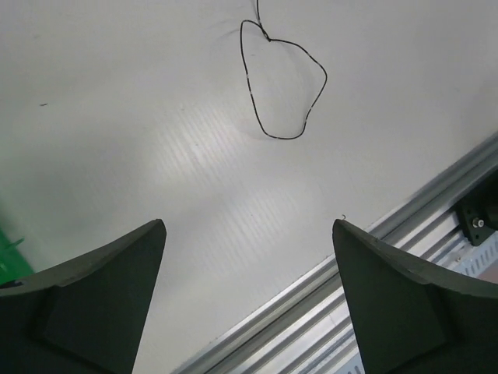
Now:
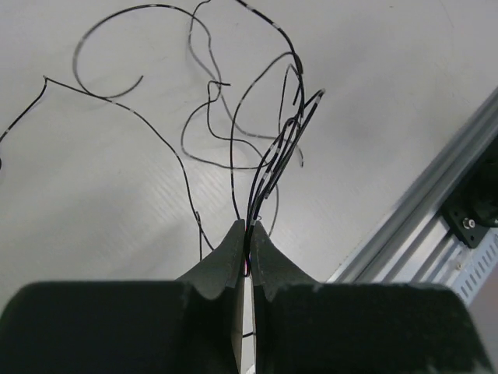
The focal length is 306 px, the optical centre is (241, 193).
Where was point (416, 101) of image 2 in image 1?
[459, 99]
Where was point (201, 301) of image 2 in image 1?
on the gripper
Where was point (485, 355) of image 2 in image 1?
on the gripper
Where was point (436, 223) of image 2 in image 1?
[448, 217]
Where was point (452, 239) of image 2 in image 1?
[458, 234]
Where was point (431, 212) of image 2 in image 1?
[445, 206]
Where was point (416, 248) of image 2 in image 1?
[425, 236]
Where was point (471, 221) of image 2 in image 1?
[480, 221]
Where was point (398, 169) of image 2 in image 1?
[427, 160]
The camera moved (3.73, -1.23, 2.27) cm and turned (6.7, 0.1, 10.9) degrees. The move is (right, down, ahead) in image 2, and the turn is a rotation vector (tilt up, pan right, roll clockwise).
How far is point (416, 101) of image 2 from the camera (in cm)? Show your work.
In image 1: (459, 99)
Lens distortion: too large to triangulate
Estimated depth ≈ 37.4 cm
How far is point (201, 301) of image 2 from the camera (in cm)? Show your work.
In image 1: it moves with the camera, so can't triangulate
Estimated depth ≈ 4.0 cm
